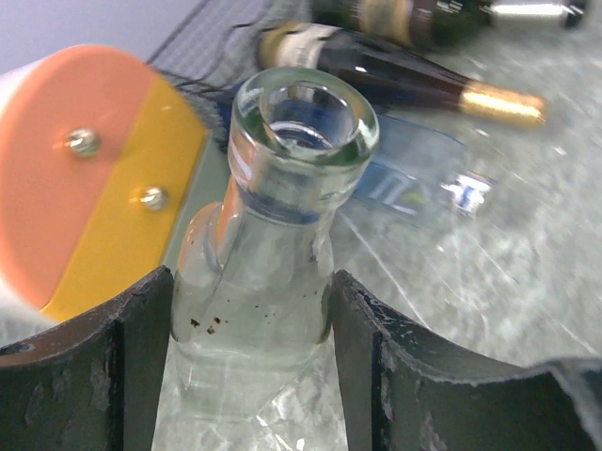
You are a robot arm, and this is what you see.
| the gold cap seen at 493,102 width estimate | 0.03 metres |
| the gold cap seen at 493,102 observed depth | 0.35 metres |
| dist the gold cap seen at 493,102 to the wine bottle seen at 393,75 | 0.10 metres |
